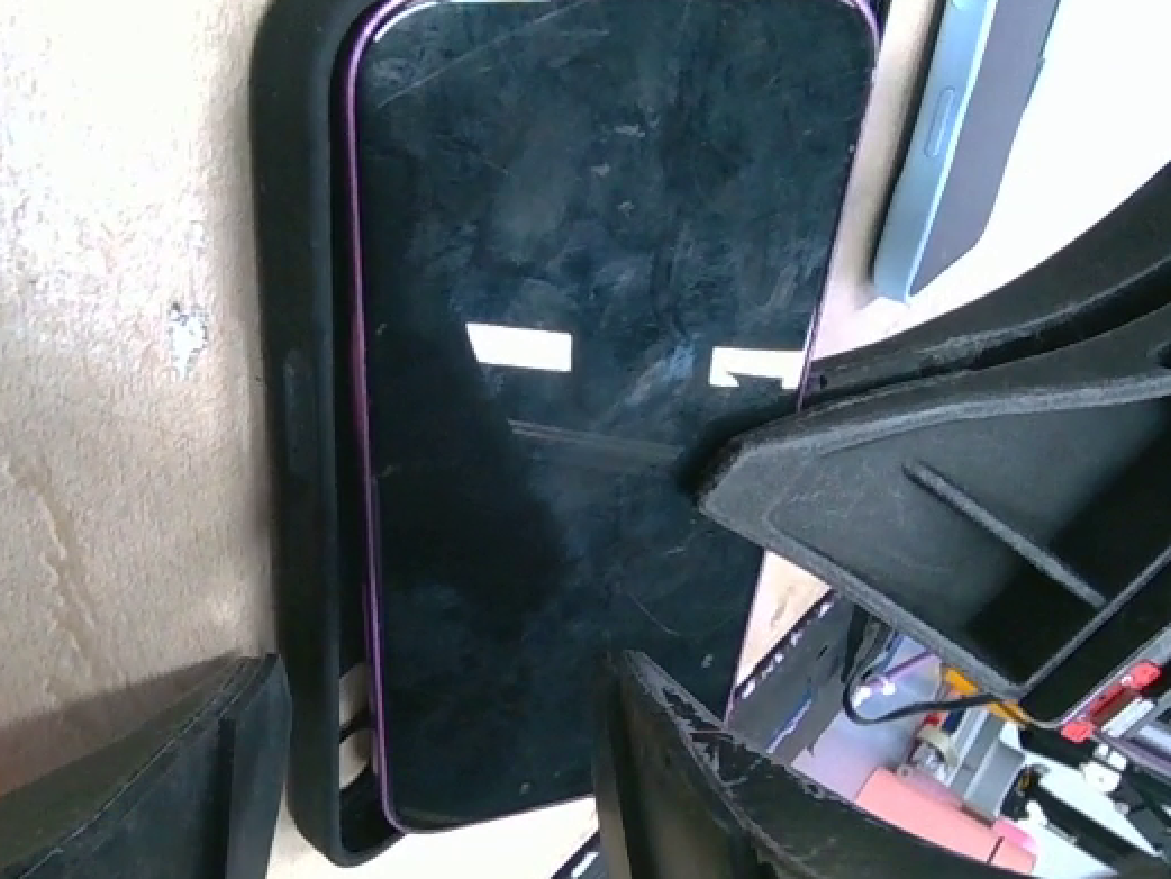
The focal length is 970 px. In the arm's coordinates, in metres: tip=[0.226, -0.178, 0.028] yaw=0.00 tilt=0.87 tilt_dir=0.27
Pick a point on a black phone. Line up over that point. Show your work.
Black phone: pixel (607, 118)
Going straight down, the gripper lands at: (416, 656)
Gap right in the image ≈ 0.027 m
Gap up in the image ≈ 0.077 m
Image right, in the arm's axes = (cos(yaw), sin(yaw)) = (cos(0.00), sin(0.00)) = (1.000, 0.000)
Image up, in the arm's axes = (-sin(yaw), cos(yaw)) = (0.000, 1.000)
Move = gap right × image right + gap up × image up = 0.027 × (1.000, 0.000) + 0.077 × (0.000, 1.000) = (0.027, 0.077) m
Goal = tip + move = (0.226, -0.178) + (0.027, 0.077) = (0.253, -0.101) m
Distance to move = √(0.027² + 0.077²) = 0.082 m
Lined up before moving (within 0.02 m)? 0.082 ≥ 0.02, so no
